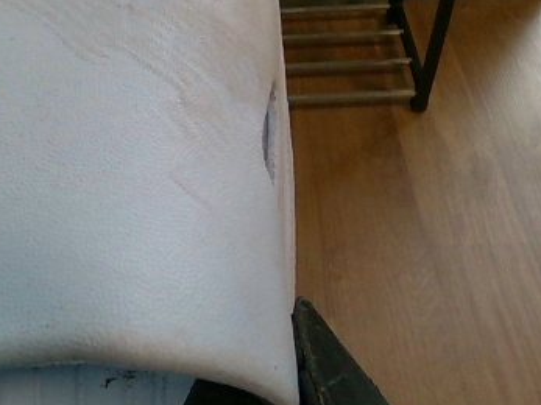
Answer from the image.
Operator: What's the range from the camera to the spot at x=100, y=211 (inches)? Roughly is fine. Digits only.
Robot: 3
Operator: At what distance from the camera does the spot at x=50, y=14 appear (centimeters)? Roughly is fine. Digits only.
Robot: 8
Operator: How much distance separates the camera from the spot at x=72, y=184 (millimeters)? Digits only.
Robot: 70
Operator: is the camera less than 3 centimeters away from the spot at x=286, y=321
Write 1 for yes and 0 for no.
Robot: 0
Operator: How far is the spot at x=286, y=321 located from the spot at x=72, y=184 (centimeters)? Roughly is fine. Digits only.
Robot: 3
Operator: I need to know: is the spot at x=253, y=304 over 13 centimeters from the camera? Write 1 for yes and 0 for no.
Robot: 0
